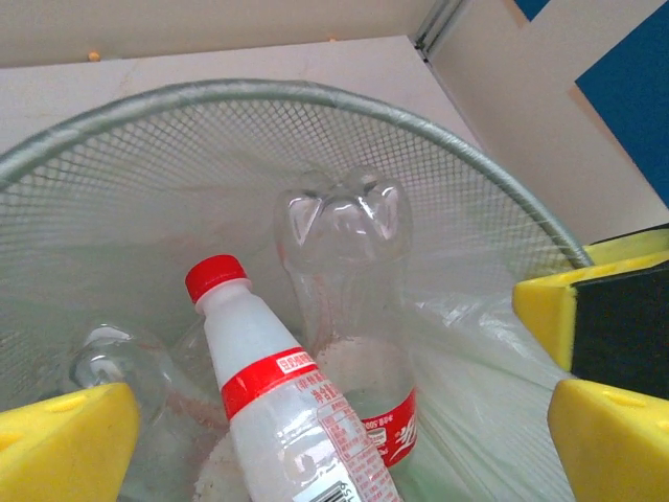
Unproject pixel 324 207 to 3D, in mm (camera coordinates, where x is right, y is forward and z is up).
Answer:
(-4, 171, 18)

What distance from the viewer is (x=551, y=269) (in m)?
0.191

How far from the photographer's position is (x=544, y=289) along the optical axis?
0.535ft

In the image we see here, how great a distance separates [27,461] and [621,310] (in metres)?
0.168

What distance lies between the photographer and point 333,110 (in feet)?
0.564

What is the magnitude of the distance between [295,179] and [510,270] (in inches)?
4.48

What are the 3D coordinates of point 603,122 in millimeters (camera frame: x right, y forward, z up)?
(369, 558, 175)

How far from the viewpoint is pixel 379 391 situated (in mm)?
209

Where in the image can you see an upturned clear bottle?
[345, 261]

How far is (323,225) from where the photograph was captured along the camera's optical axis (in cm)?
17.2

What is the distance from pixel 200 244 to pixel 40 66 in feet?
1.291

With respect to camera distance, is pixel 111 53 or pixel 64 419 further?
pixel 111 53

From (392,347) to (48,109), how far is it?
0.424 m

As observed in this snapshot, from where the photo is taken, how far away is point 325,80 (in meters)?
0.573

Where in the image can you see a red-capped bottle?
(277, 408)

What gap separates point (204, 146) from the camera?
0.530 feet

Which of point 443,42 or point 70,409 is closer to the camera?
point 70,409

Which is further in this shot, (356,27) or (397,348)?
(356,27)

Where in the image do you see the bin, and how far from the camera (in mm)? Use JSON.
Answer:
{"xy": [314, 92], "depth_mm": 166}

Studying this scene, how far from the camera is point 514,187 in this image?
7.33 inches
